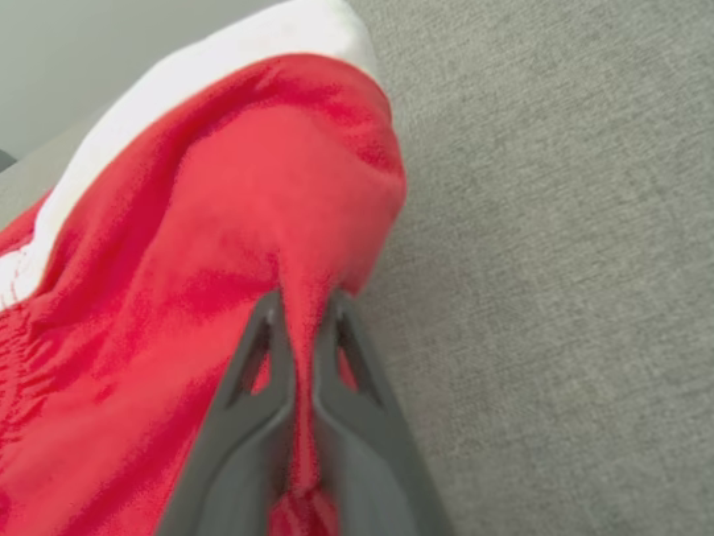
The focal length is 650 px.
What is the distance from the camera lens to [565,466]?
14.3 centimetres

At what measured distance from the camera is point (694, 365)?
142mm

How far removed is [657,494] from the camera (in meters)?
0.135

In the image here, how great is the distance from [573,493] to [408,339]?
0.170ft

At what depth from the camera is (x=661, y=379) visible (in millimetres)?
144

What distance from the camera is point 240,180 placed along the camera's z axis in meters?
0.120

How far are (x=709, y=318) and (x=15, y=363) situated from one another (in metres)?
0.148

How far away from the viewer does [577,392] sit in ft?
0.488

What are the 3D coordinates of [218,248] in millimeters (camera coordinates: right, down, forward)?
(-26, -3, 120)

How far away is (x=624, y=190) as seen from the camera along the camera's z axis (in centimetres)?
16.6

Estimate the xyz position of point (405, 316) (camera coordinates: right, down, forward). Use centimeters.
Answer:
(1.2, 1.3, 17.4)

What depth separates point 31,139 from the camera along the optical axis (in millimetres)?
667

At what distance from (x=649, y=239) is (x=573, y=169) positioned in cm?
2.8

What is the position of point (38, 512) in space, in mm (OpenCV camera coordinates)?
(-60, 46, 117)

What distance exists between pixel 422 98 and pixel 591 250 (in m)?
0.077

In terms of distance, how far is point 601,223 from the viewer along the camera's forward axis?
164mm

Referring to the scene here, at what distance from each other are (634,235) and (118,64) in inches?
22.11

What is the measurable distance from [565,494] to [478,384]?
30 millimetres
